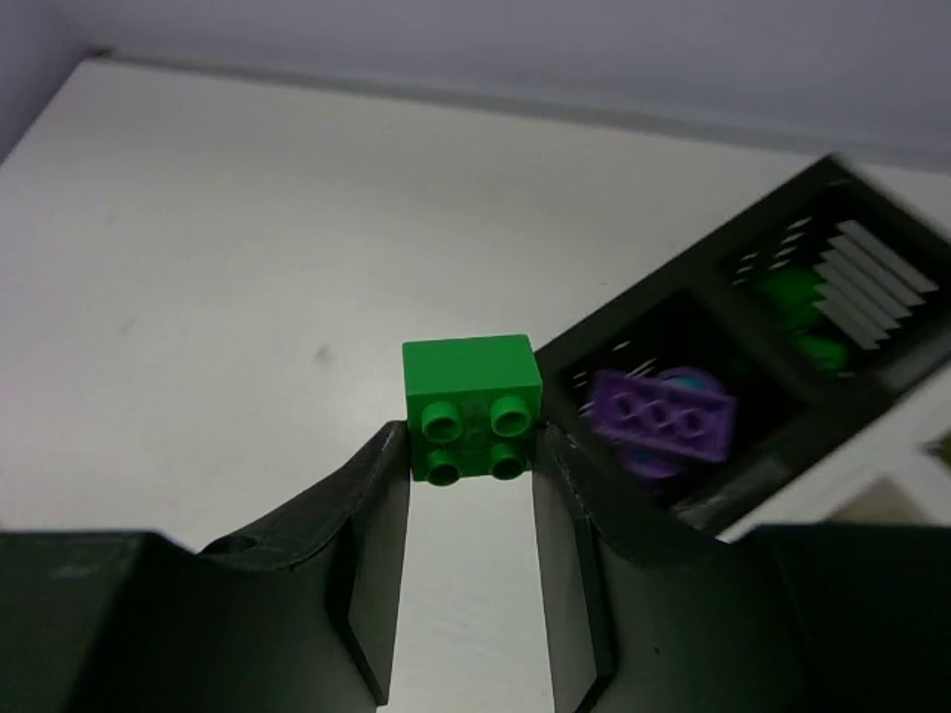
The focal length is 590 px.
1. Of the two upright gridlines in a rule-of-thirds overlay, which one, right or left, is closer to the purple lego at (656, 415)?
Right
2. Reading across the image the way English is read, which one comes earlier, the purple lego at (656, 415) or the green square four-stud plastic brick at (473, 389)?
The green square four-stud plastic brick
